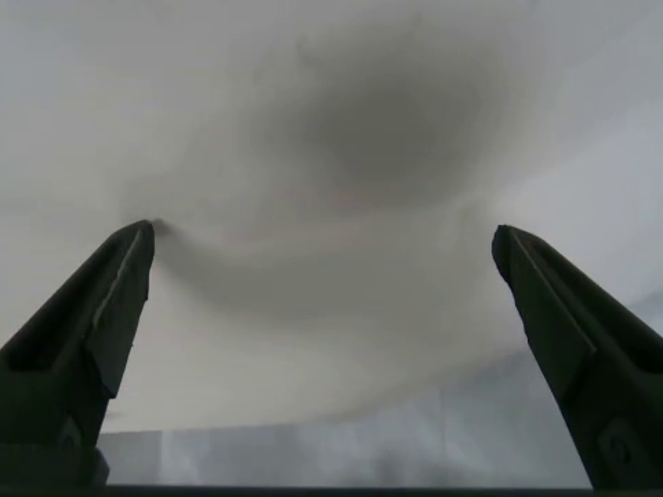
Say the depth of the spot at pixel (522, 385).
65.0 centimeters
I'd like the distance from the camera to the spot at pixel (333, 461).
73.6 centimeters
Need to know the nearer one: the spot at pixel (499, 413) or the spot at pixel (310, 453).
the spot at pixel (499, 413)
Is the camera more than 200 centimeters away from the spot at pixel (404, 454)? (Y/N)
N
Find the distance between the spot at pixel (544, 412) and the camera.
63.0 centimeters
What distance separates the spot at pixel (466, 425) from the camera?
66.7 centimeters
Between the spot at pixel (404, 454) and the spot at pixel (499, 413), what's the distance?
15.4 centimeters
